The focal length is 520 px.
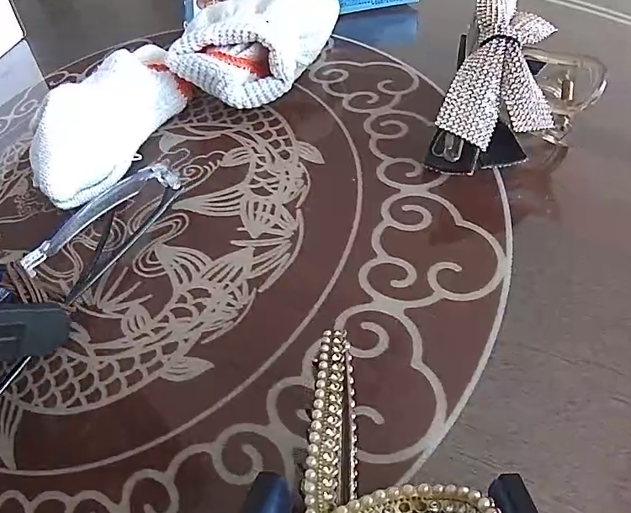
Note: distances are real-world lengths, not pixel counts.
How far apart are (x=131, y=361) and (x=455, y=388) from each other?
0.111 meters

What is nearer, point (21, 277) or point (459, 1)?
point (21, 277)

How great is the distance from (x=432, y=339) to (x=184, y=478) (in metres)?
0.089

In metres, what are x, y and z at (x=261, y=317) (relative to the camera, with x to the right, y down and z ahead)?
(-0.019, 0.020, 0.176)

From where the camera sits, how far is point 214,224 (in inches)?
8.20

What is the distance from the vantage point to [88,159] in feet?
0.722

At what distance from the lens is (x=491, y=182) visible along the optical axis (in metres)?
0.201

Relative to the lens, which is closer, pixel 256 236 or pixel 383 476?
pixel 383 476

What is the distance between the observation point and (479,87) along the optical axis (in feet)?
0.575

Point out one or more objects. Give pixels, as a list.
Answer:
- glasses (108, 215)

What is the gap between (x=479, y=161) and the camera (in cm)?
20.4

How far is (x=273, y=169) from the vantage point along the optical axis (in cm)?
22.4

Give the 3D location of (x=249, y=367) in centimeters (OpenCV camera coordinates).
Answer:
(-2.2, 3.5, 16.3)

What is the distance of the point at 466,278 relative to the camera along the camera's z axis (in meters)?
0.173

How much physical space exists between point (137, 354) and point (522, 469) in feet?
0.435

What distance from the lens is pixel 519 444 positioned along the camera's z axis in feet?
0.437

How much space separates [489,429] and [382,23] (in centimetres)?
25.9

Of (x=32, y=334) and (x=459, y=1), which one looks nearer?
(x=32, y=334)
